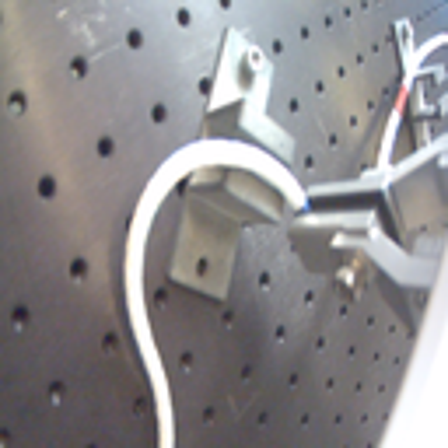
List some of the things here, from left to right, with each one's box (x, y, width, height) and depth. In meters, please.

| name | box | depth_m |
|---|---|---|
| white cable | [122, 140, 186, 308] | 0.122 |
| metal bracket | [168, 28, 126, 273] | 0.146 |
| metal bolt | [245, 46, 21, 31] | 0.164 |
| white cable | [378, 35, 70, 137] | 0.229 |
| metal bracket | [392, 18, 56, 129] | 0.263 |

